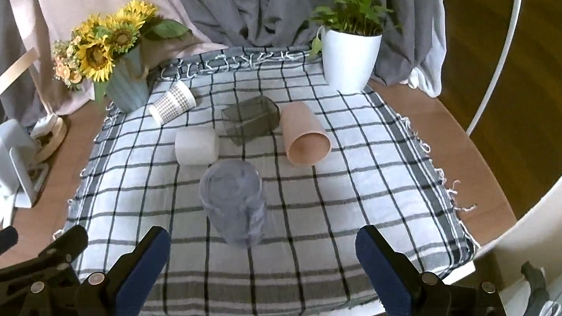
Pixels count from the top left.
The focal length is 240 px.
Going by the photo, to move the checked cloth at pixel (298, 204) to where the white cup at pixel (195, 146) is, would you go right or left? left
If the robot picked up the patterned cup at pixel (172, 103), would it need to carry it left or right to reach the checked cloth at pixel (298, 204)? right
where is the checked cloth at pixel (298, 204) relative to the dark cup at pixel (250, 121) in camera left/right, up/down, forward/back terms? right by 7 centimetres / down by 13 centimetres / back by 6 centimetres
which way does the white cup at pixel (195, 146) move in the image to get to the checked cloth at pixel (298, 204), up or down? down
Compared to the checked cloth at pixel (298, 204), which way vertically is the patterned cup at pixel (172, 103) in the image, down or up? up
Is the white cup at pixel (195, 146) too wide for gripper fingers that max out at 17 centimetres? no
